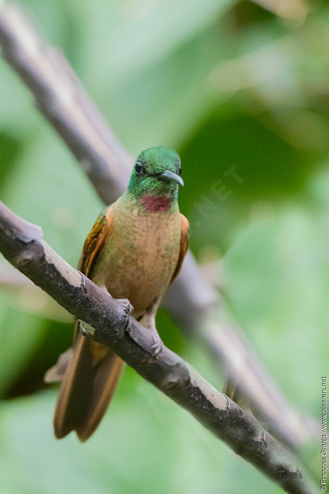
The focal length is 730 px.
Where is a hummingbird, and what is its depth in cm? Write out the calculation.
Pixel: (129, 279)
Endpoints: (62, 436), (171, 150)
Size in pixels = √((171 − 62)² + (436 − 150)²) = 306 px
Physical size ≈ 9.5 cm
Distance = focal length × physical size ÷ size in pixels = 730 × 9.5 ÷ 306 = 22.7 cm
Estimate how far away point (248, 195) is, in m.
0.27
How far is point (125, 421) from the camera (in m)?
0.27
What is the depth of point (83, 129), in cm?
22.8
